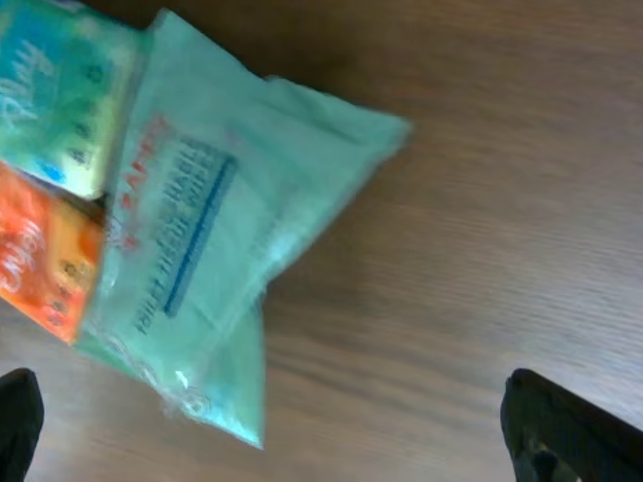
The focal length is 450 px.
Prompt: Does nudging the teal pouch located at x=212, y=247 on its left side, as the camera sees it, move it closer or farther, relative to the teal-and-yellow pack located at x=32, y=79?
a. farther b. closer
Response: a.

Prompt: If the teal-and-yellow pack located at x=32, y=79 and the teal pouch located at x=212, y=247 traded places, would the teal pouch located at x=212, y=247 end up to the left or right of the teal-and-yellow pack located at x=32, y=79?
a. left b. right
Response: a.

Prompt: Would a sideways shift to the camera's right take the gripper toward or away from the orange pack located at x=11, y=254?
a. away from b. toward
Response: a.

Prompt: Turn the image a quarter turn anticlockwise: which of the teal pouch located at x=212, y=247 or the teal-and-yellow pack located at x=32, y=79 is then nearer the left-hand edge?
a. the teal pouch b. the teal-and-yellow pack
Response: b.

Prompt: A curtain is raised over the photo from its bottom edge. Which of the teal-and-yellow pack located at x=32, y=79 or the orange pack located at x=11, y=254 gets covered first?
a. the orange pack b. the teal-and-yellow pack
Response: a.

